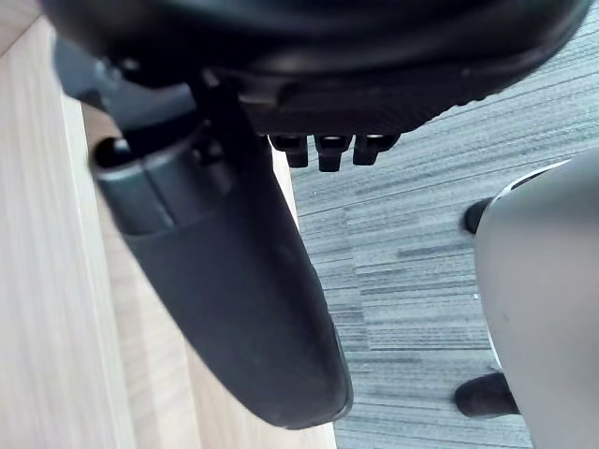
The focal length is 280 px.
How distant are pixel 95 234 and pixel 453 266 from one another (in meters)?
0.558

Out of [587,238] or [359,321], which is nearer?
[587,238]

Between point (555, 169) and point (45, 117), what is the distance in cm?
41.5

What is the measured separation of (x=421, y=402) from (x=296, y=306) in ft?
2.156

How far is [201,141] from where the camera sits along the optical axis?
1.83 inches

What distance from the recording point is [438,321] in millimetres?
554

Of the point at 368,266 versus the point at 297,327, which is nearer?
the point at 297,327

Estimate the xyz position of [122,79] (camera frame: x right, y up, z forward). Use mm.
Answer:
(-28, 22, 43)

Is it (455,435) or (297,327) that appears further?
(455,435)

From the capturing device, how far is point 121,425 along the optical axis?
10.55 inches

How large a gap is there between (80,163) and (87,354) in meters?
0.183

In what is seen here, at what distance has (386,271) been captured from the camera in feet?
1.941

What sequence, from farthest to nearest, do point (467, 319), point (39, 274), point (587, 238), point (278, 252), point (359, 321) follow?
1. point (359, 321)
2. point (467, 319)
3. point (39, 274)
4. point (587, 238)
5. point (278, 252)

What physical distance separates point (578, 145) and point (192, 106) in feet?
2.063

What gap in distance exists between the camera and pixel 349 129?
0.223ft

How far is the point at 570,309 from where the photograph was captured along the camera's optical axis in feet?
0.432

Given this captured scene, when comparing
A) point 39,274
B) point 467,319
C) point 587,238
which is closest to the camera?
point 587,238

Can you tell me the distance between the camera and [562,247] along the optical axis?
137 mm

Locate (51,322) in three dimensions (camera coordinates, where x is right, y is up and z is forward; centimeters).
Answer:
(-25.6, -9.7, 28.3)

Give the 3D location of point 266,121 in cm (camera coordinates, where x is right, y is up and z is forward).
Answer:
(-0.8, 2.2, 6.0)

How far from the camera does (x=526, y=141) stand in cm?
48.5

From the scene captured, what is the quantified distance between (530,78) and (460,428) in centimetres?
65.5

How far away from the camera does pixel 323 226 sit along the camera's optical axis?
0.648 metres
